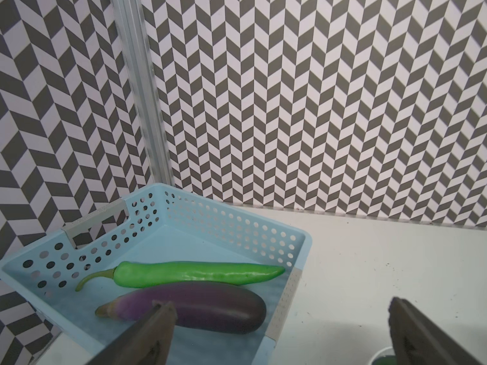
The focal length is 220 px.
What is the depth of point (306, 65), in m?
0.381
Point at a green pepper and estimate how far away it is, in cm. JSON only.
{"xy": [138, 275], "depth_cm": 28.7}
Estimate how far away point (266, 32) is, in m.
0.367
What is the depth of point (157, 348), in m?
0.079
